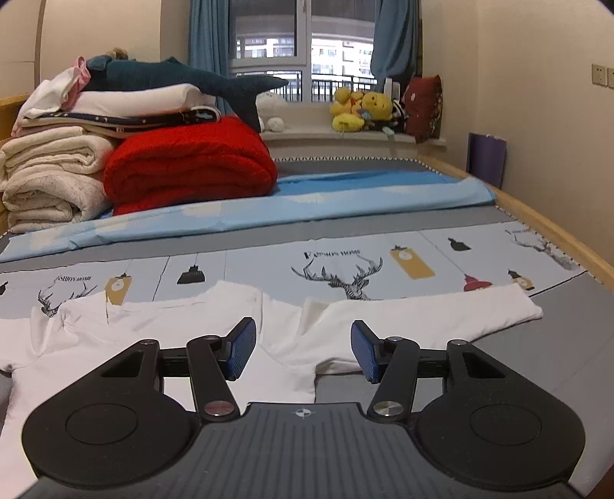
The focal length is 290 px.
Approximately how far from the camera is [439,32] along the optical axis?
1096 millimetres

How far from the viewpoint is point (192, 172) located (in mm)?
791

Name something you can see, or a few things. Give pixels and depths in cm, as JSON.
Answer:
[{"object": "bed", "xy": [383, 226], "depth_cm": 71.6}]

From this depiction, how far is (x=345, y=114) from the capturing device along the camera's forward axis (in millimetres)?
1323

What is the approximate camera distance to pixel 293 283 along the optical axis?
512mm

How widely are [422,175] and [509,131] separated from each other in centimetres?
61.7

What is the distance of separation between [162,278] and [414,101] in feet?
4.83

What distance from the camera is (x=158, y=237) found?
679 mm

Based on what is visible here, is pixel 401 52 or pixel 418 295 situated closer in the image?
pixel 418 295

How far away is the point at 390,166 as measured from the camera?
49.19 inches

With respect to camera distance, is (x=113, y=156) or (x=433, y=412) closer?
(x=433, y=412)

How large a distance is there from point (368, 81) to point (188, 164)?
1.70 metres

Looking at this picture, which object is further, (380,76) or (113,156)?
(380,76)

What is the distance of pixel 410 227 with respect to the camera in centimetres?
71.3

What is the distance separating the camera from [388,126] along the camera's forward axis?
1396 mm

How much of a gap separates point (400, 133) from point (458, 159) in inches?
13.70

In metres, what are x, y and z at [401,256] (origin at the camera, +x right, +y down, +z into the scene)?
(0.206, -0.005, 0.586)

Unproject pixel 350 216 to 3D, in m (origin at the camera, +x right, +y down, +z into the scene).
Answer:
(0.125, -0.115, 0.766)
